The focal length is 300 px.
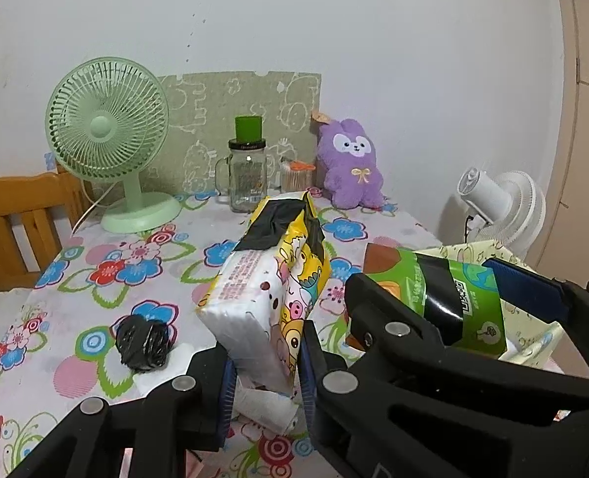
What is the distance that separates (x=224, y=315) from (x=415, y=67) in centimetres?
83.1

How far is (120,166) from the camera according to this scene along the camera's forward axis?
429mm

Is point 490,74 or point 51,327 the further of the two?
point 490,74

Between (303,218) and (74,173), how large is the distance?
0.491 metres

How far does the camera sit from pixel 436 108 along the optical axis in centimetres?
73.4

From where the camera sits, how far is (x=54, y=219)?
608mm

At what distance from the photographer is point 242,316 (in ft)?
0.257

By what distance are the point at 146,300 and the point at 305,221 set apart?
0.314m

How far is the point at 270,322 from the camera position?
8.4 centimetres

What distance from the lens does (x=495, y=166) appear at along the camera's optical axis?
0.875 metres

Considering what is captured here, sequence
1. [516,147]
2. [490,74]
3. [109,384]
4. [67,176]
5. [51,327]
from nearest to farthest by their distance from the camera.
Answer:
[109,384] → [51,327] → [67,176] → [490,74] → [516,147]

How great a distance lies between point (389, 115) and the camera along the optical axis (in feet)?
2.354

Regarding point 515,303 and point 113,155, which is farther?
point 113,155

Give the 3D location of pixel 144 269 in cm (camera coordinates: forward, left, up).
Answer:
(41.3, 22.4, -4.4)

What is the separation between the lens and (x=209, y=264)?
0.433m

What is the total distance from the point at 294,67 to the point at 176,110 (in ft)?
0.929

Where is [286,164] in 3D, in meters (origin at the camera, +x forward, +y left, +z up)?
(0.658, 0.017, 0.165)

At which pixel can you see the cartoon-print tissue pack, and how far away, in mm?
(270, 293), 86 mm
